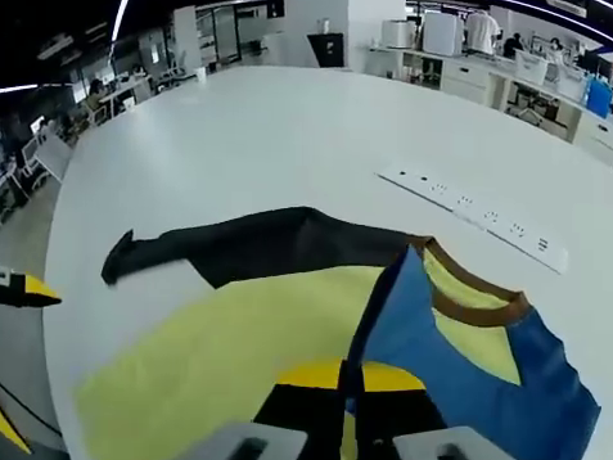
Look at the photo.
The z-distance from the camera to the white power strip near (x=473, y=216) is 30.4 centimetres.
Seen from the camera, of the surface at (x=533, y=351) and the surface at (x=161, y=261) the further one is the surface at (x=161, y=261).
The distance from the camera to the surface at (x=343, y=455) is 14.2 centimetres.
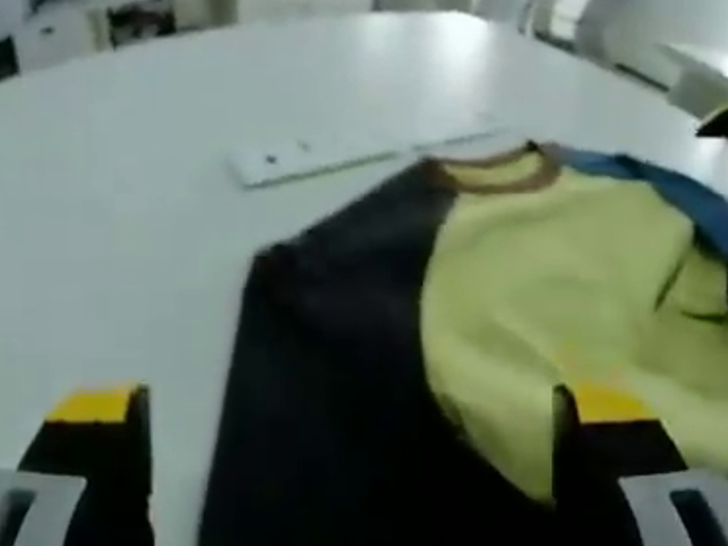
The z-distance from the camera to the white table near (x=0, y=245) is 21.7 centimetres.
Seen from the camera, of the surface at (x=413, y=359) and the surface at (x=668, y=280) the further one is the surface at (x=668, y=280).
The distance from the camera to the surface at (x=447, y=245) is 24.4 centimetres.
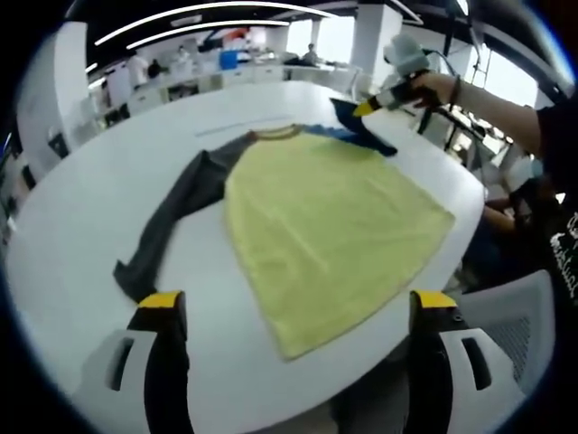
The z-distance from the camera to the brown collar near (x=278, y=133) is 42.8 centimetres.
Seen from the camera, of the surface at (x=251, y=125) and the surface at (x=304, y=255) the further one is the surface at (x=251, y=125).
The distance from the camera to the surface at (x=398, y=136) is 52.5 centimetres.
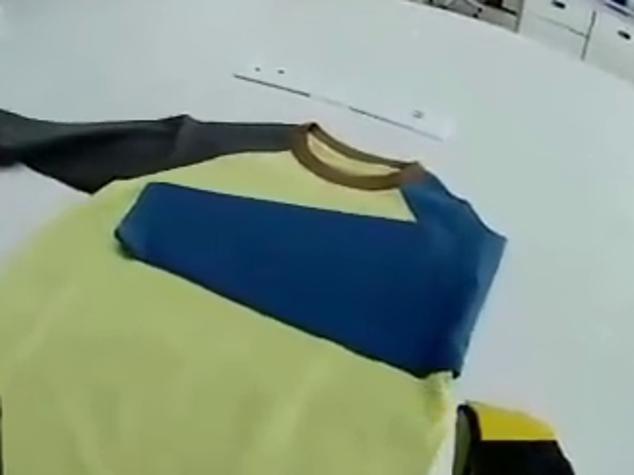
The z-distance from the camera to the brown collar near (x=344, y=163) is 40.0 centimetres.
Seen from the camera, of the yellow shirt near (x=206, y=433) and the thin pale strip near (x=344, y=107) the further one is the thin pale strip.
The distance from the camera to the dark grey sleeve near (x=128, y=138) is 40.5 centimetres.
